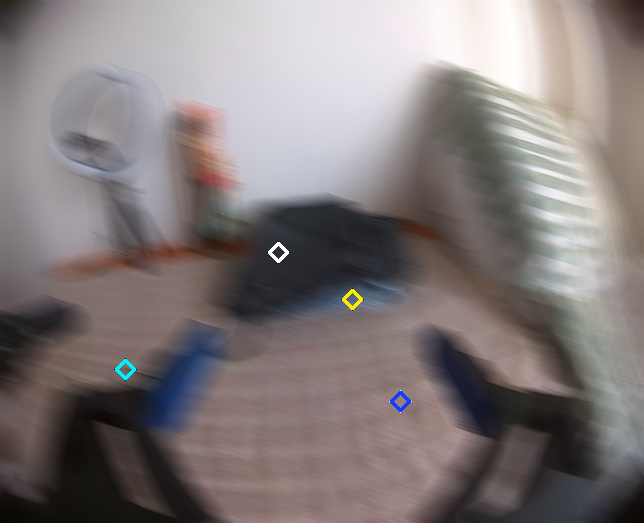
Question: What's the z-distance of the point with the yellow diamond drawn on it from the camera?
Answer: 35.5 cm

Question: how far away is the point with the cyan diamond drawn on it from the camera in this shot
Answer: 26.3 cm

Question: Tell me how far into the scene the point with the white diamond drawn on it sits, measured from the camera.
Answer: 41.9 cm

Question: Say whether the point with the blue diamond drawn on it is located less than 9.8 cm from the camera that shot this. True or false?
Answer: false

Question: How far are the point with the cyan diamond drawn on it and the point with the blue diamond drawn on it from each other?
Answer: 37.5 cm

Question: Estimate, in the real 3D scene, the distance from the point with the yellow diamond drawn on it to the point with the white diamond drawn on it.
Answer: 14.9 cm

